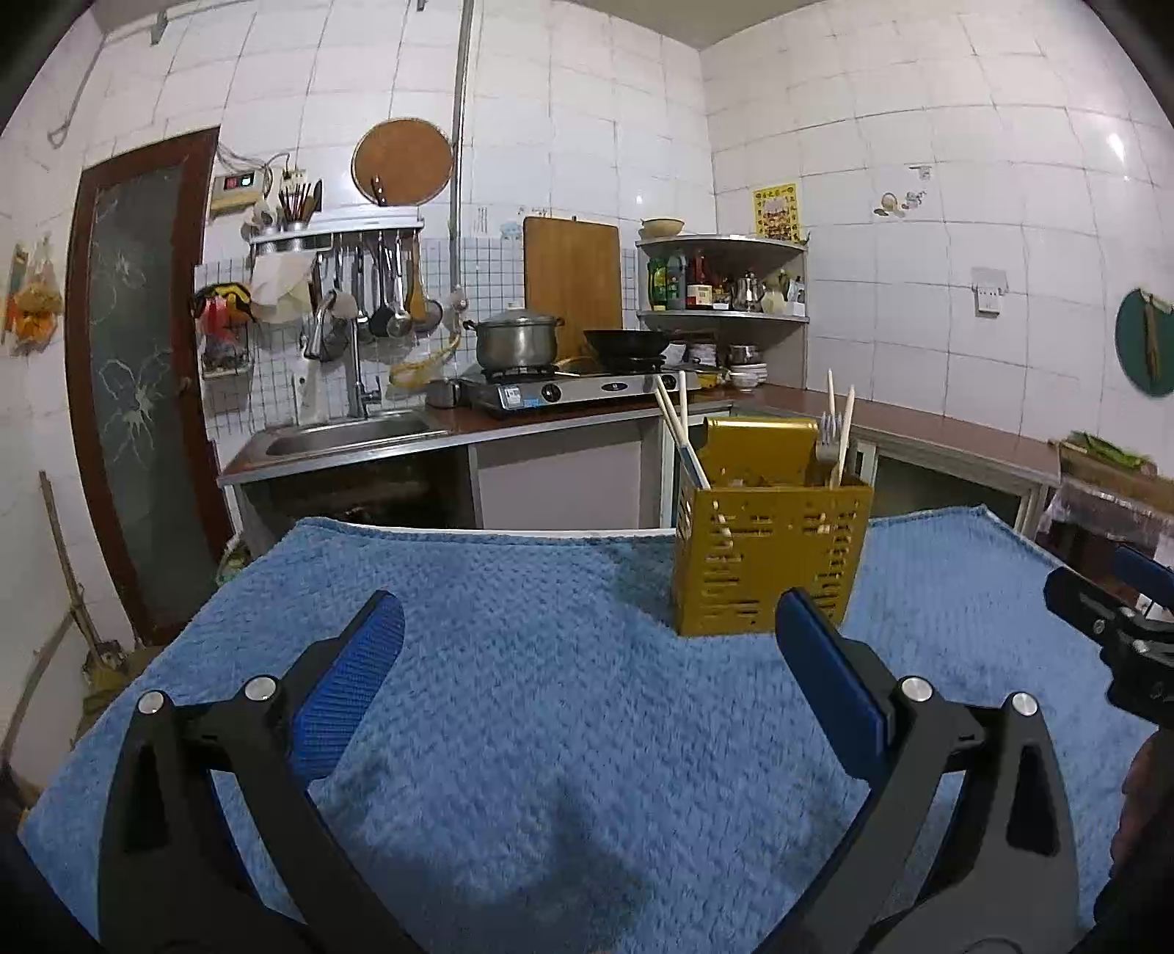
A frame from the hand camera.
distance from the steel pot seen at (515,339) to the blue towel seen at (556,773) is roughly 1177mm
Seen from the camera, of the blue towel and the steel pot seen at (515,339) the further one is the steel pot.
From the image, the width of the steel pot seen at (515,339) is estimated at 237mm.
